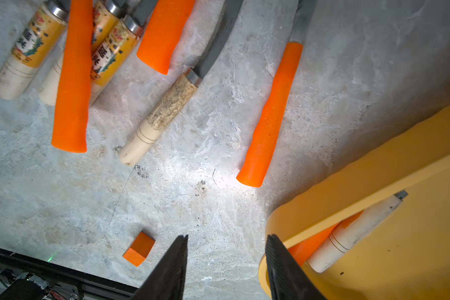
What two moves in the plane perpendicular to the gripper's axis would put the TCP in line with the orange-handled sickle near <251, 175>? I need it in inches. Aligning the claw with the orange-handled sickle near <251, 175> in the gripper's frame takes 1.2 inches to the right and 1.0 inches down.
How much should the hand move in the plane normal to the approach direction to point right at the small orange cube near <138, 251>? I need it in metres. To center the small orange cube near <138, 251> on the tool axis, the gripper moves 0.131 metres to the left and 0.157 metres down.
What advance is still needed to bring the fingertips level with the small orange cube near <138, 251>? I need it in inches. The small orange cube near <138, 251> is 3.9 inches ahead.
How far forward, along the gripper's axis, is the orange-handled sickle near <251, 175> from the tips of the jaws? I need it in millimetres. 97 millimetres forward.
